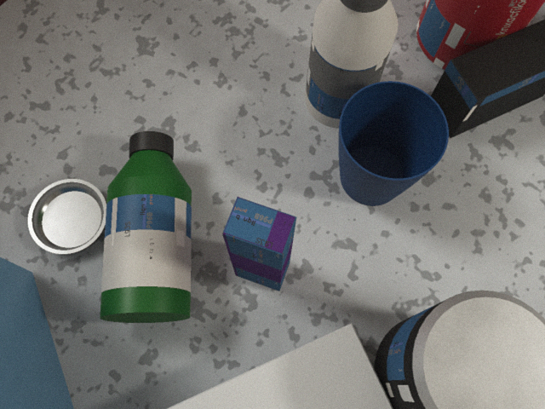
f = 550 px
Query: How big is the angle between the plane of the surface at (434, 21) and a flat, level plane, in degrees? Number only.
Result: 90
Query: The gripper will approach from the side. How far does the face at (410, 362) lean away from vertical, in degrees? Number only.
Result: 2
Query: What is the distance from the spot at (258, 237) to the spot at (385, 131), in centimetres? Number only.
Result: 15.8
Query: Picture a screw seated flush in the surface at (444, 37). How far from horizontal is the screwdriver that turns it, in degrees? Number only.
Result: 0
